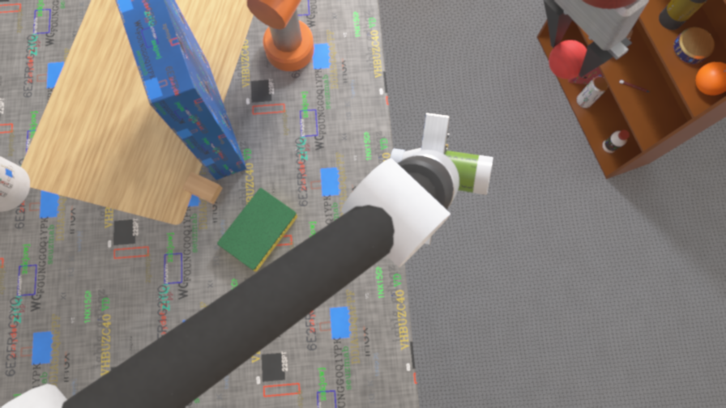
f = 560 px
Q: Between the box at pixel <181, 82> and the sponge at pixel <258, 229>, how much farther out is the latter?
A: 9 in.
Q: What's farther from the viewpoint: the ball at pixel <567, 59> or the block at pixel <202, 188>?
A: The block.
Q: How far into the scene is the spot at pixel <296, 129>, counting from the camera?
A: 35 in.
